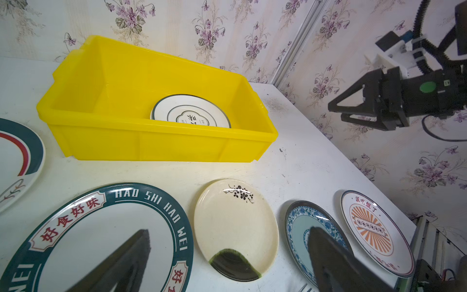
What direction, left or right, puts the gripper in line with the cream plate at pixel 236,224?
Confirmed: right.
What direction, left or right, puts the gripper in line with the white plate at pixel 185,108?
Confirmed: left.
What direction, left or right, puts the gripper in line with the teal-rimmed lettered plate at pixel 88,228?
Confirmed: left.
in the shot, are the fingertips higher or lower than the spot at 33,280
In the shot, the fingertips appear higher than the spot at 33,280.
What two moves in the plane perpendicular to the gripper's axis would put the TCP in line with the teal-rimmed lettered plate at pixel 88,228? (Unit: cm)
Move 17.9cm to the left and 9.6cm down.
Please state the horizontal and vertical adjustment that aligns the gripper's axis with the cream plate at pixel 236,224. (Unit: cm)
It's 1.2cm to the right and 15.9cm down.
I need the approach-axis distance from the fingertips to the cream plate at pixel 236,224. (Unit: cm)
Something like 13.6cm.
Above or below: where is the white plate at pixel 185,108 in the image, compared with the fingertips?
The white plate at pixel 185,108 appears above the fingertips in the image.
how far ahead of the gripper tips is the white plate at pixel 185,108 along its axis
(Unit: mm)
Still 339mm.
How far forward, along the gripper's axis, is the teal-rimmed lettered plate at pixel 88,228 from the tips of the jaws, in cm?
Roughly 8.2cm.
